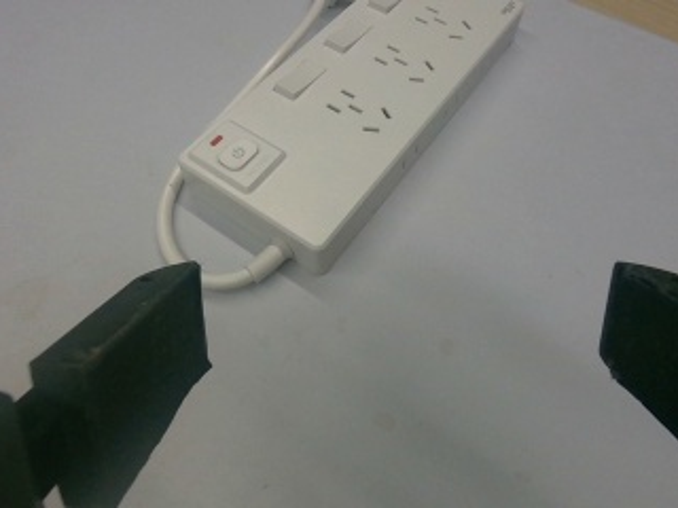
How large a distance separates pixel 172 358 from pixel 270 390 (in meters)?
0.116

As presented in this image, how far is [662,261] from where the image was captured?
0.723ft

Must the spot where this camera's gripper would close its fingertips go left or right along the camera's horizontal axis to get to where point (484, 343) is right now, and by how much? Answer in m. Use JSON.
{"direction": "right", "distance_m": 0.051}

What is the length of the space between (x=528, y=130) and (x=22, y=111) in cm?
28.7

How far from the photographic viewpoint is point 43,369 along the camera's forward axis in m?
0.063

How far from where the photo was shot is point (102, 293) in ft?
0.698

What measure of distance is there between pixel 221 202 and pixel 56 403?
163 millimetres

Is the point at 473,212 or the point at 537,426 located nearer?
the point at 537,426

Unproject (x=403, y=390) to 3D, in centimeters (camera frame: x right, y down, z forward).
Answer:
(2.7, 5.7, 19.2)

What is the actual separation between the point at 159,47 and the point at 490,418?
282 millimetres

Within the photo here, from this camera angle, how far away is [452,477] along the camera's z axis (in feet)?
0.580

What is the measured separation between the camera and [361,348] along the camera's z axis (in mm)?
201

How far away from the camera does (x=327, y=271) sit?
0.217 m

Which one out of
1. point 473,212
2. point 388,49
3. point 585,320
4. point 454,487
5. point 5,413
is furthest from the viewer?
point 388,49

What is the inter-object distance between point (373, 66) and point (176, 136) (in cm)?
11.4

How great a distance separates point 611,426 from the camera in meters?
0.185

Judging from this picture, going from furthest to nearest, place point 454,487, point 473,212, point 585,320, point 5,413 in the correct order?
point 473,212
point 585,320
point 454,487
point 5,413

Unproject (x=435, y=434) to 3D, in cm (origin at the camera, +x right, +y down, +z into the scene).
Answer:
(3.9, 7.3, 18.4)

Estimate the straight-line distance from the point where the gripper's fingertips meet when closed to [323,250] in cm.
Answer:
9.0

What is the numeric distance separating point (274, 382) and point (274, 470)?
3.4cm

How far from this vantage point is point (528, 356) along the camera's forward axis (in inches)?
7.82

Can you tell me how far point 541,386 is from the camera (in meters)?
0.193

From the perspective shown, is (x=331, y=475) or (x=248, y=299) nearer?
(x=331, y=475)

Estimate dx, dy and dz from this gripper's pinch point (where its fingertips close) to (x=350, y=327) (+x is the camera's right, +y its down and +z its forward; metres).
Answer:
(-0.008, 0.026, 0.093)

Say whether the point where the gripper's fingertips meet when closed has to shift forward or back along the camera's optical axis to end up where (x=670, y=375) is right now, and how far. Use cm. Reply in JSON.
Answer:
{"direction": "back", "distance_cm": 3.6}

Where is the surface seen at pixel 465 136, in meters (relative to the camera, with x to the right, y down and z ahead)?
(0.071, -0.066, 0.257)

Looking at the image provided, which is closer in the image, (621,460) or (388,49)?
(621,460)
